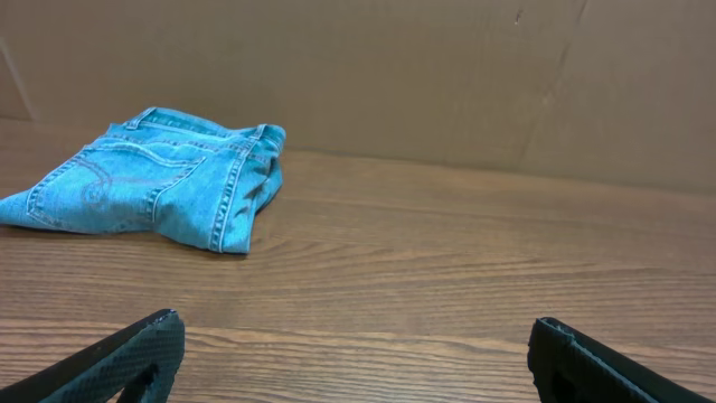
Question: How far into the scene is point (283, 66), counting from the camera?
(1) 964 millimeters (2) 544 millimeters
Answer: 2

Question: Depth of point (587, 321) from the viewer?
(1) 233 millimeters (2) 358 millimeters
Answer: 2

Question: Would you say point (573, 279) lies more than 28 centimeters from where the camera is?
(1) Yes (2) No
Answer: 1

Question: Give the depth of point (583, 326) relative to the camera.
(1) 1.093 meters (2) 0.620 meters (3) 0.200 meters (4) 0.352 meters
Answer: 4

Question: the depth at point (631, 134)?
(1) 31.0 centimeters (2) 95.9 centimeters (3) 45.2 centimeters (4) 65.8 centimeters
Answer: 4

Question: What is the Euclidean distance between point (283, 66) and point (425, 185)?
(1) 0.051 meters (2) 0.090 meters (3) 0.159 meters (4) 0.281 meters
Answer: 4

